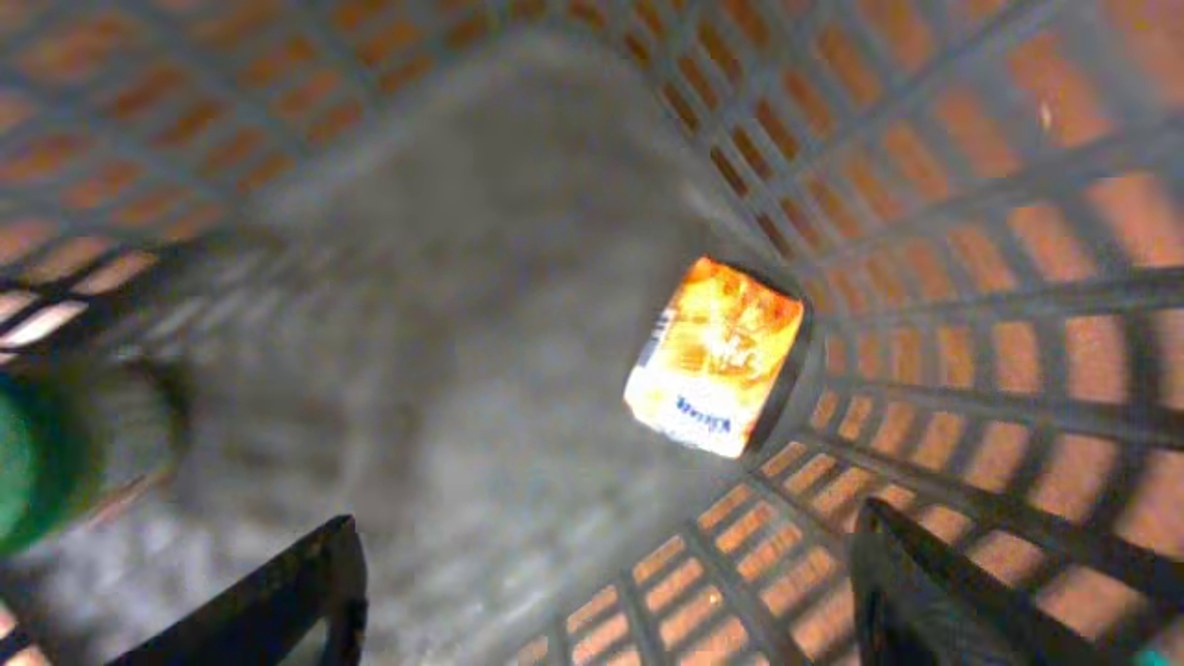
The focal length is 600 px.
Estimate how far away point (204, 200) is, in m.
0.244
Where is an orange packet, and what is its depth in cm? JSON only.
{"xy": [716, 357], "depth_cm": 26.0}
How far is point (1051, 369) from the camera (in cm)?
16.3
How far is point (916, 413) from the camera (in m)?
0.213
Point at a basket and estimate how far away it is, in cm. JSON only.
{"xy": [962, 222], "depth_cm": 17.0}
